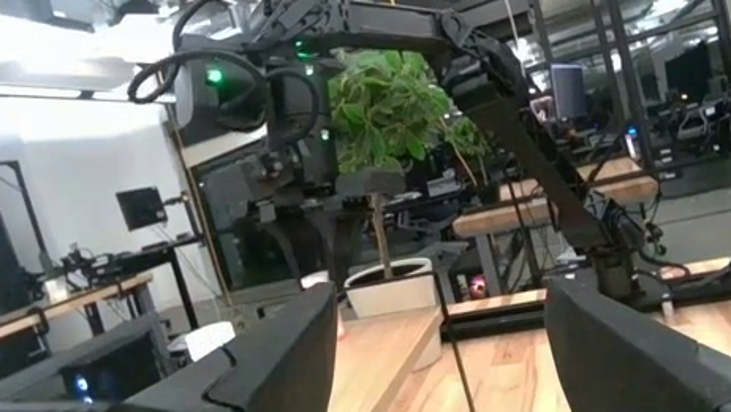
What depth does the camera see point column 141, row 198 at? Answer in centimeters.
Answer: 435.6 centimeters.
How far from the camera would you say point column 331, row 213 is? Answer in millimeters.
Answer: The depth is 455 millimeters.
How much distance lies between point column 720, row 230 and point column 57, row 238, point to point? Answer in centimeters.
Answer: It comes to 476.1 centimeters.
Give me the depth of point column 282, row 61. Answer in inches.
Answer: Maybe 17.6 inches.
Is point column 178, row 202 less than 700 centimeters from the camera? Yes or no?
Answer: yes
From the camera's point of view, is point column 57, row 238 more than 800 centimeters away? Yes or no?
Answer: no
